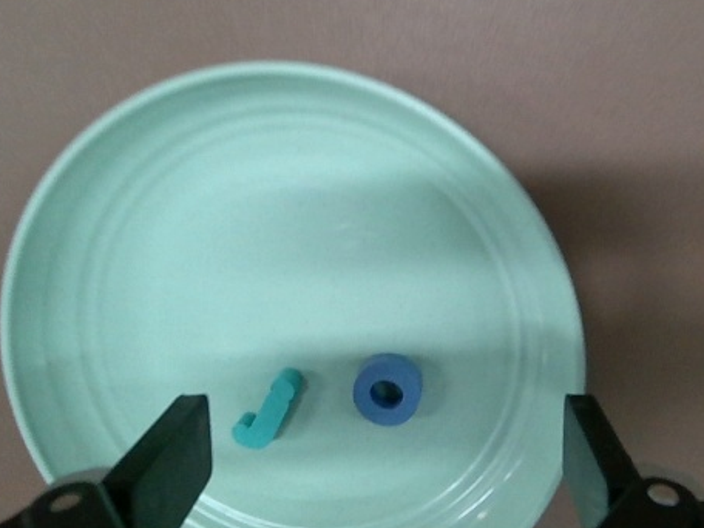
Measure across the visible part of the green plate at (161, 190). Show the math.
True size ≈ 19.1 cm
Edge pixels: (0, 304), (578, 304)
Size in the image = 578 - 0 = 578 px
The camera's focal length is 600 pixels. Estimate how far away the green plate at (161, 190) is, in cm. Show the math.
Distance = focal length * true size / size in the image = 600 * 19.1 / 578 = 19.8 cm
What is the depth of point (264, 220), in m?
0.210
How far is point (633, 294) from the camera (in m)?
0.207
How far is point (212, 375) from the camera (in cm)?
22.1
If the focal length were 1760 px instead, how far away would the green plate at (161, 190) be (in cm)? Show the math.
Distance = focal length * true size / size in the image = 1760 * 19.1 / 578 = 58.2 cm
